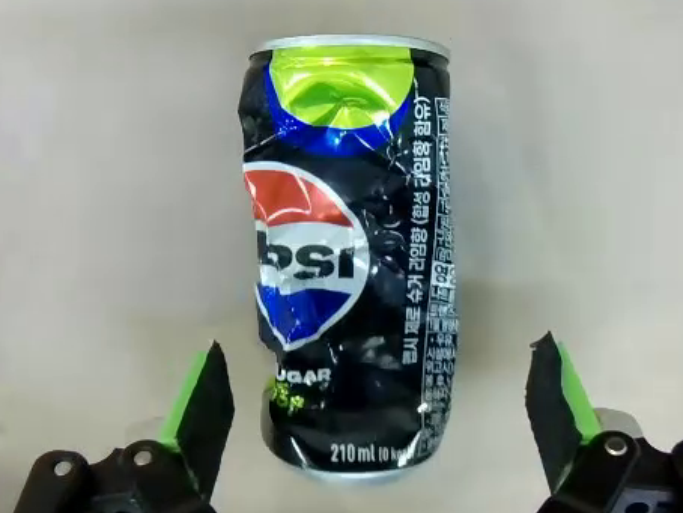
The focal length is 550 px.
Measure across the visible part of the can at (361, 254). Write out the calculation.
Real size ≈ 4.5 cm
Endpoints: (257, 258), (451, 252)
Size in pixels = √((451 - 257)² + (258 - 252)²) = 194 px
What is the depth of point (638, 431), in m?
0.10
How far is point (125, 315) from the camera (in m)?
0.17
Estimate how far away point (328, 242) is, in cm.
12.0
